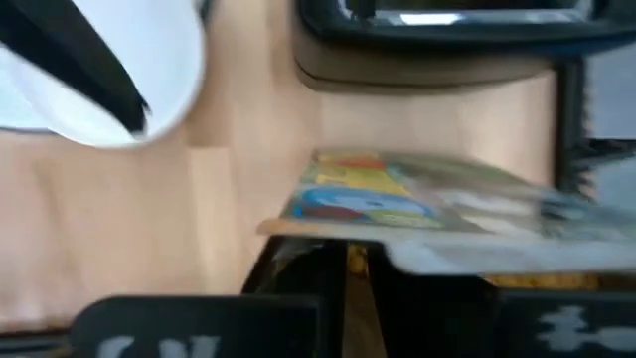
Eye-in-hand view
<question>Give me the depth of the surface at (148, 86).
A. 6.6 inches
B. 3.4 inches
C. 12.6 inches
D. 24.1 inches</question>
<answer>C. 12.6 inches</answer>
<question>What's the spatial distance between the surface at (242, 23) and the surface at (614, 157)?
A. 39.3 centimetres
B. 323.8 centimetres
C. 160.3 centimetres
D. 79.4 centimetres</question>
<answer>A. 39.3 centimetres</answer>
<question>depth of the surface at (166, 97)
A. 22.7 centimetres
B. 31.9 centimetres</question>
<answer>B. 31.9 centimetres</answer>
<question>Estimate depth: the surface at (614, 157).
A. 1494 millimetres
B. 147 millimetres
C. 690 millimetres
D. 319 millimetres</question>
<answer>D. 319 millimetres</answer>
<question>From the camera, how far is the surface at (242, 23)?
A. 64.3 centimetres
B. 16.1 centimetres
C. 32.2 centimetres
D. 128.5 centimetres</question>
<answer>C. 32.2 centimetres</answer>
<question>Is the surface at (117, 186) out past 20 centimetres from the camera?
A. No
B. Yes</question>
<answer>B. Yes</answer>
